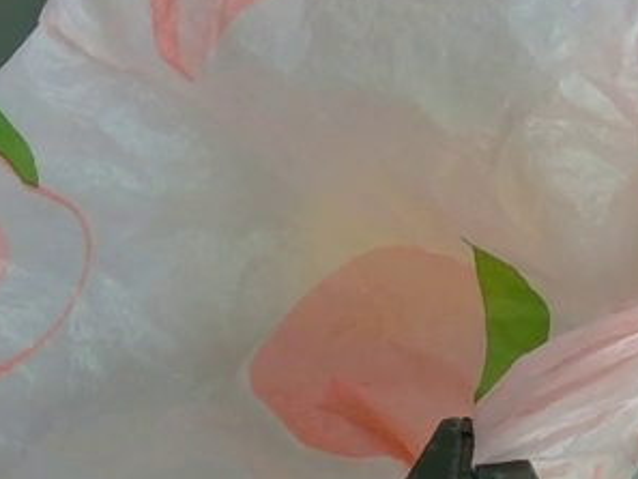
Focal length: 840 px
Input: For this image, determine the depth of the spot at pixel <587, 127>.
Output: roughly 16.6 cm
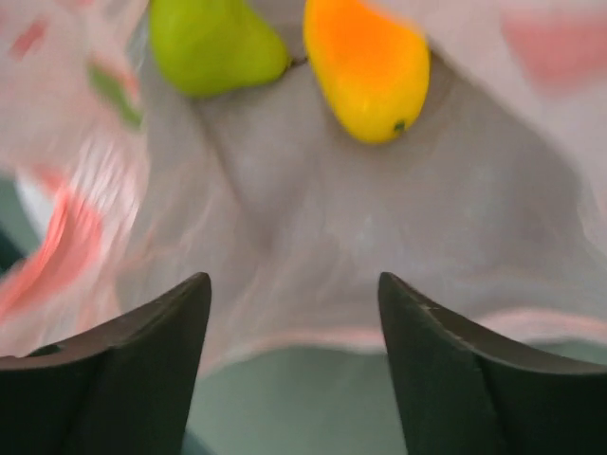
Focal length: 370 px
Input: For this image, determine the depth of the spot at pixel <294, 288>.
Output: roughly 23.3 cm
